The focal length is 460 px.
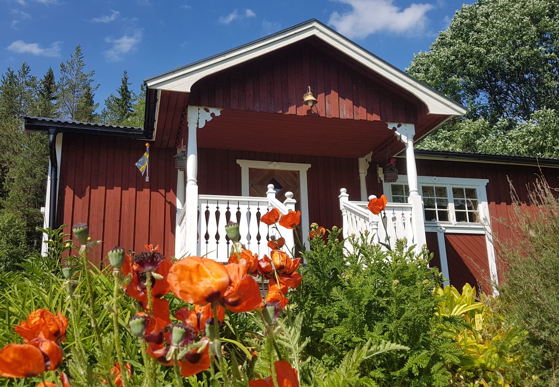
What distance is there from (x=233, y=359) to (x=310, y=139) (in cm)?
764

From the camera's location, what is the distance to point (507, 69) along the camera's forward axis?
74.4ft

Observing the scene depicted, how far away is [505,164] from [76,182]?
8952 millimetres

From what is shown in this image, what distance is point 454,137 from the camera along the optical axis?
2128 centimetres

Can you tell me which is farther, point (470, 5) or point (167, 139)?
point (470, 5)

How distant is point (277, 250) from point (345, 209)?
17.9 feet

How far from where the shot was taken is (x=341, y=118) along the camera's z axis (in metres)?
7.22

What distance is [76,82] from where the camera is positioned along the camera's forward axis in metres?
30.6

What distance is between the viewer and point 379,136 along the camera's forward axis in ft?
27.6

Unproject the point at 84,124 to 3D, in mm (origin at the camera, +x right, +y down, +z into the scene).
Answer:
(-3313, -1170, 7773)

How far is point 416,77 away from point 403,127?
17.4 meters

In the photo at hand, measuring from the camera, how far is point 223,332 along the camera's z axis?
112 inches

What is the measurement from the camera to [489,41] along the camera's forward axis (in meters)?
22.0

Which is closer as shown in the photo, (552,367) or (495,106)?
(552,367)

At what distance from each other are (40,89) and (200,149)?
1056 inches

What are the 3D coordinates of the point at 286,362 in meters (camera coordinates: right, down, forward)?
(0.02, 0.38, 1.04)

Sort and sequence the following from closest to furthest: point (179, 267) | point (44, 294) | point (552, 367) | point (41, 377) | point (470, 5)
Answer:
point (179, 267), point (41, 377), point (44, 294), point (552, 367), point (470, 5)

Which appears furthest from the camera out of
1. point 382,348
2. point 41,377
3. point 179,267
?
point 382,348

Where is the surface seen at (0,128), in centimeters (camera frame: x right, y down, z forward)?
(-1619, -378, 2662)

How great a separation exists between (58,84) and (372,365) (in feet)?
108

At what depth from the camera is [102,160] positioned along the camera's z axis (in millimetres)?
8016

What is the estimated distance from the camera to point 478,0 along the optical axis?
2380 centimetres

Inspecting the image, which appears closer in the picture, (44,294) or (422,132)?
(44,294)
